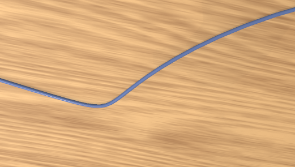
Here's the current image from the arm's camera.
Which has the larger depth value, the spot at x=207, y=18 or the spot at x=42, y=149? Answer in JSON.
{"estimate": "spot at x=42, y=149"}
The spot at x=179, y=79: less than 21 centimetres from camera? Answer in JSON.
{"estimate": false}
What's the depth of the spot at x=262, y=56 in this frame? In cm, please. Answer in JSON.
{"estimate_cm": 39.7}
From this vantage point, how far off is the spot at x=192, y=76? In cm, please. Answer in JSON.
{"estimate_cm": 41.0}
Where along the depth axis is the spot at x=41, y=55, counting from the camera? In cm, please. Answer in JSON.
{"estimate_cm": 40.5}
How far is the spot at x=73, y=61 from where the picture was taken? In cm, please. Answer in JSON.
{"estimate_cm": 40.7}
